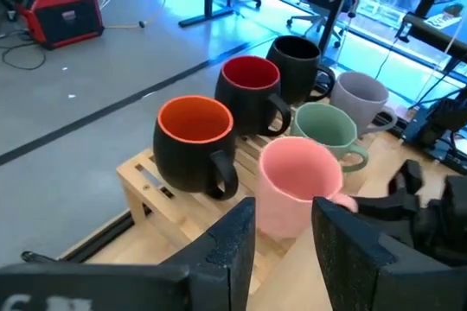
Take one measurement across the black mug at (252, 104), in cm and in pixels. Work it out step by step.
Real span ≈ 12.6 cm
Endpoints: (239, 56), (261, 134)
Apparent span = √((261 - 239)² + (134 - 56)²) = 81 px
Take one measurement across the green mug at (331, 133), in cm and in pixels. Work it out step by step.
Real span ≈ 12.0 cm
Endpoints: (297, 109), (367, 158)
Apparent span = √((367 - 297)² + (158 - 109)²) = 85 px
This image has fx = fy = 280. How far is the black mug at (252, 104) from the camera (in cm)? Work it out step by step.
Depth = focal length · real span / apparent span = 280 · 12.6 / 81 = 43.6 cm
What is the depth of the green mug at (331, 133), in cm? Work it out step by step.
Depth = focal length · real span / apparent span = 280 · 12.0 / 85 = 39.5 cm
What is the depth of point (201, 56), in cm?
246.4
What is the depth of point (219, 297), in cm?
5.0
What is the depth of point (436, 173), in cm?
75.9
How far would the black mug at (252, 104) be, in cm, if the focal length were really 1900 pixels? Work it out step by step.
Depth = focal length · real span / apparent span = 1900 · 12.6 / 81 = 295.6 cm
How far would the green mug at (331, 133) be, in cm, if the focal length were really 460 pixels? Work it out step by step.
Depth = focal length · real span / apparent span = 460 · 12.0 / 85 = 64.9 cm
